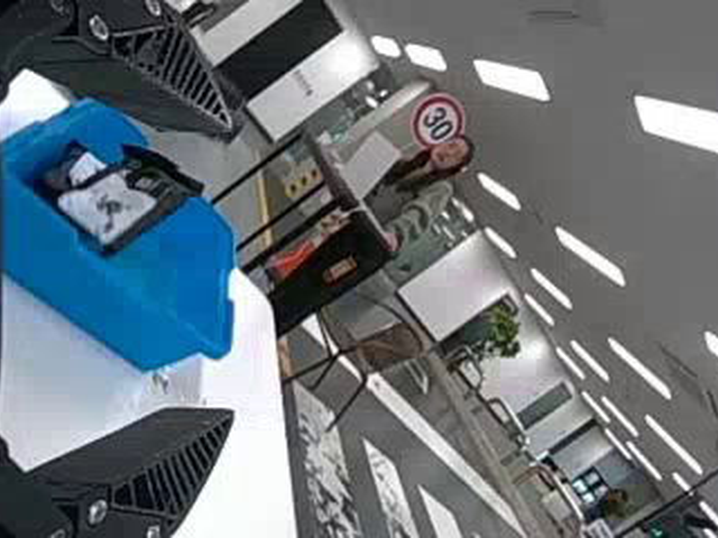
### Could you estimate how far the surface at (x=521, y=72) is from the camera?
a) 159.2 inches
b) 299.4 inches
a) 159.2 inches

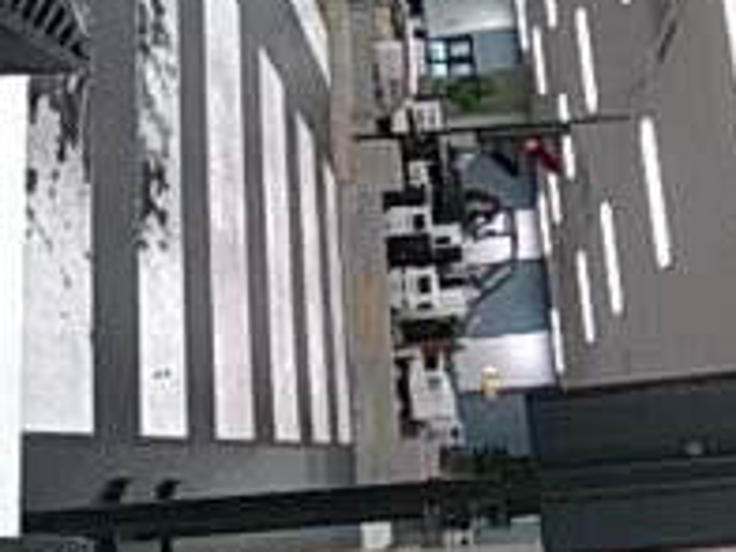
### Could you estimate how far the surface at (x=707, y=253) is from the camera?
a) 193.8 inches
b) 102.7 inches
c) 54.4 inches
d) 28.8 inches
a) 193.8 inches

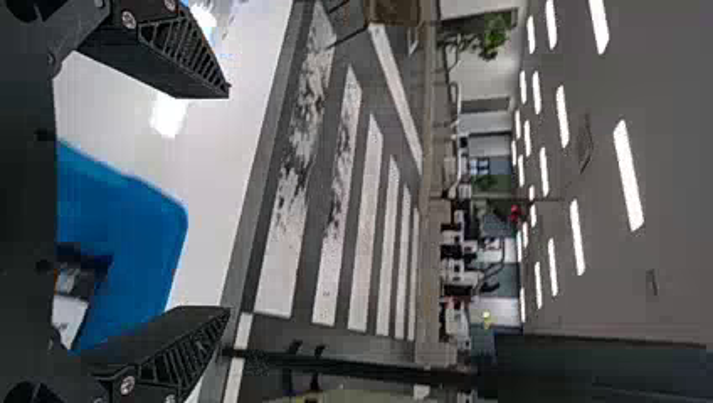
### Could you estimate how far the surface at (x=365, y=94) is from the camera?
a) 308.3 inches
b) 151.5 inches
b) 151.5 inches

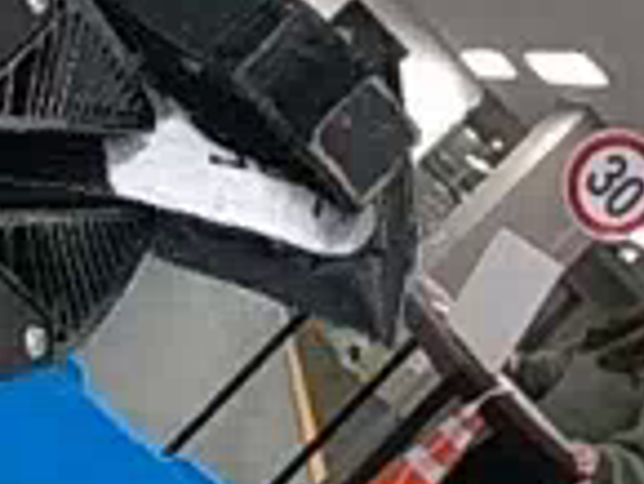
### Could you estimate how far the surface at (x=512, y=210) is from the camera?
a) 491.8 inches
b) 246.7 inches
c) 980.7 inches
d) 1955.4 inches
b) 246.7 inches

